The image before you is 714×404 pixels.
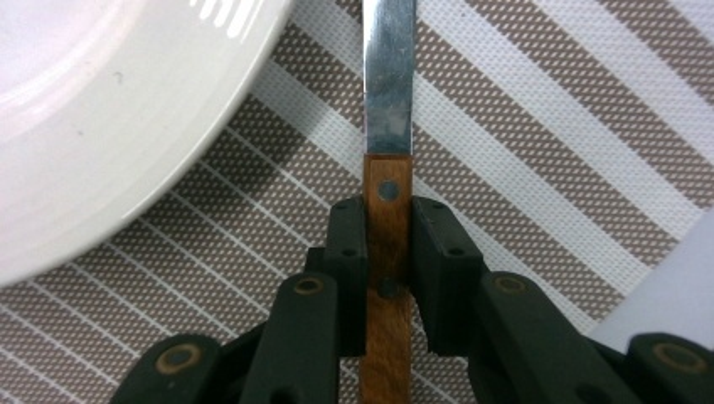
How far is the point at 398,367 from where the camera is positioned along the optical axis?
0.093 m

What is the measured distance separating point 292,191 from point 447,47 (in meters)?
0.059

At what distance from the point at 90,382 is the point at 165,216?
62 millimetres

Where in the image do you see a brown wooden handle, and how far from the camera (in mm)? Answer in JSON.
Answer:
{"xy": [388, 219], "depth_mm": 89}

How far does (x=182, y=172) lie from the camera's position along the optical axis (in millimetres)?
77

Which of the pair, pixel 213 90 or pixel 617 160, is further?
pixel 617 160

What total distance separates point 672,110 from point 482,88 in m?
0.055

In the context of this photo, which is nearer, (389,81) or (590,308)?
(389,81)

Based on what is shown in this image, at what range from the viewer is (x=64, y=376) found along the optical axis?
0.116 meters

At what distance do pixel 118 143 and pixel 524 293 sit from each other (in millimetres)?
90

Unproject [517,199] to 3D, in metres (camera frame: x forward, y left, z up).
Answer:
(0.107, -0.048, 0.001)

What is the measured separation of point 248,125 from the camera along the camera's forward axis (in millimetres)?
104

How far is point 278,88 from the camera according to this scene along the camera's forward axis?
10.3 cm

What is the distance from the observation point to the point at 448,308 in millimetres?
71

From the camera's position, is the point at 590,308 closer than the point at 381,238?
No

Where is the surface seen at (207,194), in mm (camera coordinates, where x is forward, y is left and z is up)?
(108, 44, 2)

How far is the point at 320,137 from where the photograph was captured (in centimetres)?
10.5

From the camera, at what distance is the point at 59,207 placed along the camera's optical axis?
0.080m
